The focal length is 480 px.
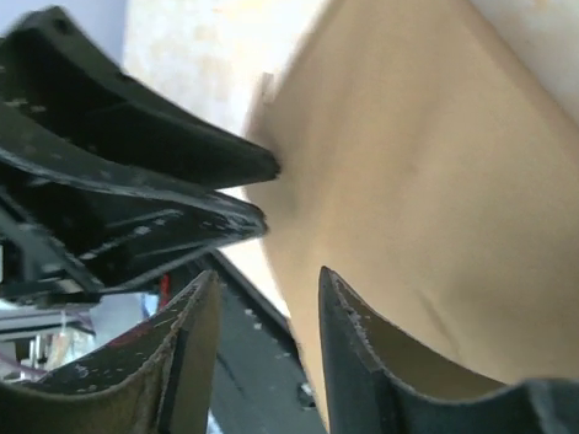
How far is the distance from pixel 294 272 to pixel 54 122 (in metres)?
0.125

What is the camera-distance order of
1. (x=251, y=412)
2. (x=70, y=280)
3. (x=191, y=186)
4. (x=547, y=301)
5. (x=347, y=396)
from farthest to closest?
(x=251, y=412) → (x=70, y=280) → (x=191, y=186) → (x=547, y=301) → (x=347, y=396)

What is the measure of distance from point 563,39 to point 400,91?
6.3 cm

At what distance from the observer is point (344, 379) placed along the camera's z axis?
0.099 m

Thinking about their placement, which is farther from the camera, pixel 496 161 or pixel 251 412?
pixel 251 412

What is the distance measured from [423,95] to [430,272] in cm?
6.0

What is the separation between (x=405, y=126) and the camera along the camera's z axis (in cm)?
16.9

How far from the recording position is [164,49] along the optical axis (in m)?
0.521

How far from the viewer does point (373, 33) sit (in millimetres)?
185

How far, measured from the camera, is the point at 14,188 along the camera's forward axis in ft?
0.583

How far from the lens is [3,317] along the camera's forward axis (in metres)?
0.754

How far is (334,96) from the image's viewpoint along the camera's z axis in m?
0.202

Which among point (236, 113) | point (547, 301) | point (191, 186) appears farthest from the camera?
point (236, 113)

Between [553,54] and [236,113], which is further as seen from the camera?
[236,113]

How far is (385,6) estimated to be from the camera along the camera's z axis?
7.14 inches

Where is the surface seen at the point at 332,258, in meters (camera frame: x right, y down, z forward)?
(0.018, 0.017, 0.200)

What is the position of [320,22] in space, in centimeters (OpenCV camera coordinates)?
(1.4, -8.6, 21.2)

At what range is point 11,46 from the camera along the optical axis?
0.629ft

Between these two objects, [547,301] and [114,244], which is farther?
[114,244]

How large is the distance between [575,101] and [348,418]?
0.144m

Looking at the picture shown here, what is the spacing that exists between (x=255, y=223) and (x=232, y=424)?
0.246 metres

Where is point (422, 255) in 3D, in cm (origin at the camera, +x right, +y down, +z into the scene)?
(4.4, 1.3, 16.2)

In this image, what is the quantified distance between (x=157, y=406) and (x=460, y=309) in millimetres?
107
